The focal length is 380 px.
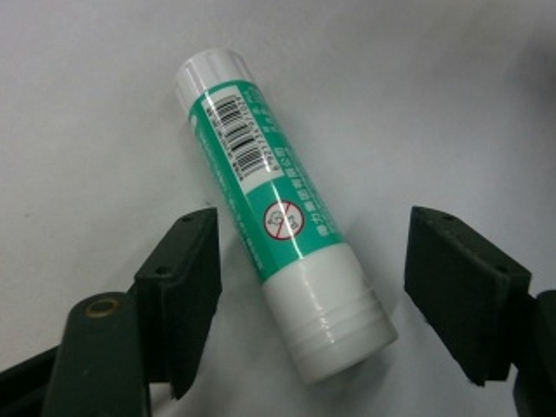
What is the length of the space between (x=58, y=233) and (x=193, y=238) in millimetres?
63

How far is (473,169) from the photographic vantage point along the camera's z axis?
13.3cm

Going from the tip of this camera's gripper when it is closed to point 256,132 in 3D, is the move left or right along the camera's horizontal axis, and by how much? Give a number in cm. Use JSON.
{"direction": "left", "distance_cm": 1.7}

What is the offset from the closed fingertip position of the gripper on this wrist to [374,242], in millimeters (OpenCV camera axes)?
(19, 3, 6)

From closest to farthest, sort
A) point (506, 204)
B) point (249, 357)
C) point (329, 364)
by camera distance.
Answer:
point (329, 364) → point (249, 357) → point (506, 204)

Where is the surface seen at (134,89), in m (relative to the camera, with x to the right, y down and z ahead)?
(-0.053, -0.044, 0.140)

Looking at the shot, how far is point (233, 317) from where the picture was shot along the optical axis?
0.108m

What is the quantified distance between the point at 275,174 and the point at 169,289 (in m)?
0.045

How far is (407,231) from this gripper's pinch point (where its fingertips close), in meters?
0.032

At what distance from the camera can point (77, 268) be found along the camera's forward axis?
0.111m

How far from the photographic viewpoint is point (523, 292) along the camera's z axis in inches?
2.53

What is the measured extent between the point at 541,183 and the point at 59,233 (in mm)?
162

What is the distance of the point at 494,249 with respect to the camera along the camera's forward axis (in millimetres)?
73

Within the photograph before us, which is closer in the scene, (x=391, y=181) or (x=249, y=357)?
(x=249, y=357)

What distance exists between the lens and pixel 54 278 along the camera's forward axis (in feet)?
0.361

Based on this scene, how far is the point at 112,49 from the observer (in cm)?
14.8

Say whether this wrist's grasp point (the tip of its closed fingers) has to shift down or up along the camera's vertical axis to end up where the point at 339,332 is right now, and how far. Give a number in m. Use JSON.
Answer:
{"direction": "down", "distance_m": 0.020}

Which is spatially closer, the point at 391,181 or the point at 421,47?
the point at 391,181

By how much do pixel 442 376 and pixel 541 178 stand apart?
0.266 ft

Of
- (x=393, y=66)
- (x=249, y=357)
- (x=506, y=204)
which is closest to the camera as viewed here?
(x=249, y=357)

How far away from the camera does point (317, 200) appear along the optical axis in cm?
9.9

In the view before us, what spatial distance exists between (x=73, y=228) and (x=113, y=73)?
0.205 ft

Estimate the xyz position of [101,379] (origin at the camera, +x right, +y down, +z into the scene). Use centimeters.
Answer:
(-2.3, 2.2, 4.9)

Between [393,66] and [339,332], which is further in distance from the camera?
[393,66]

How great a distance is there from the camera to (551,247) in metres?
0.122

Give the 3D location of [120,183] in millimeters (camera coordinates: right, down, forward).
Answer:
(-51, -8, 124)
